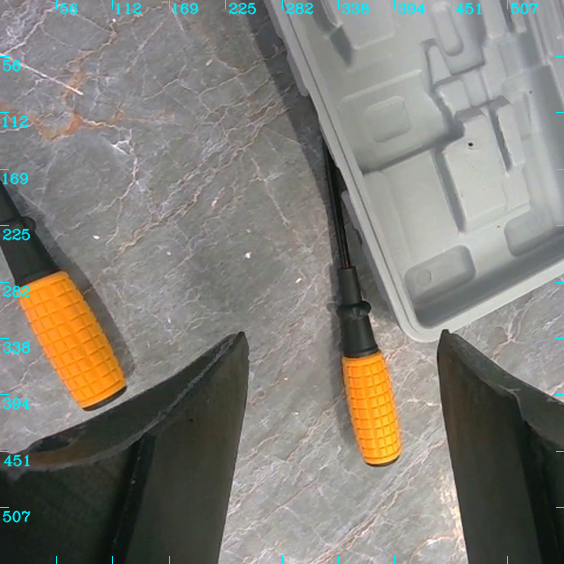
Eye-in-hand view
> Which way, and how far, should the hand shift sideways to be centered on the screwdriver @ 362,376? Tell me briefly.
0.008 m to the right, more or less.
